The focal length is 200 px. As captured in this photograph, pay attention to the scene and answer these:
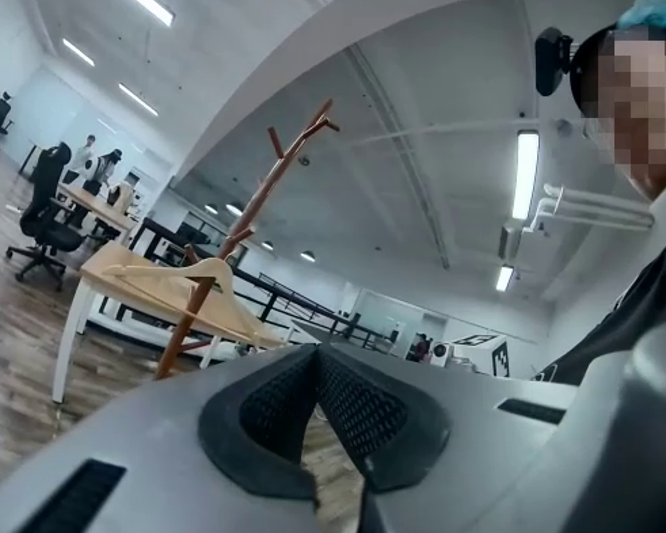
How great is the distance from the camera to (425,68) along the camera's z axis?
1404mm

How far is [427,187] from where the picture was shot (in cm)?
304.8

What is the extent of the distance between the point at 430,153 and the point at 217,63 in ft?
12.16

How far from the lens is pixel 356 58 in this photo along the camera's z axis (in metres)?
1.52

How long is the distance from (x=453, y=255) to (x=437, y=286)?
100.3cm

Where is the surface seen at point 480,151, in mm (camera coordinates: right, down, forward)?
(1841, -1343, 2008)

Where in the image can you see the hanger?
(210, 267)

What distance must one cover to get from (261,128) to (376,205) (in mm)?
2776

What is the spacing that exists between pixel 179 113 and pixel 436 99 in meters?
5.76

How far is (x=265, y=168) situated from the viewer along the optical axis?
4.35 meters

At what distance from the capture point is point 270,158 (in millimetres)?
3893

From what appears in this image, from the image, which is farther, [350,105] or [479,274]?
[479,274]

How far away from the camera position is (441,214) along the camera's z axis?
3.52m

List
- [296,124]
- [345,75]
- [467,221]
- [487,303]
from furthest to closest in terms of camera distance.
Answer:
[487,303]
[467,221]
[296,124]
[345,75]

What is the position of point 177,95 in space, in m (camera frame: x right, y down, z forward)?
(-3.579, -3.954, 2.991)

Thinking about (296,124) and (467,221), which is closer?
(296,124)

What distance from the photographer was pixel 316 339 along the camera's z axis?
7.551ft

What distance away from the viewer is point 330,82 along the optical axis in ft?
6.42
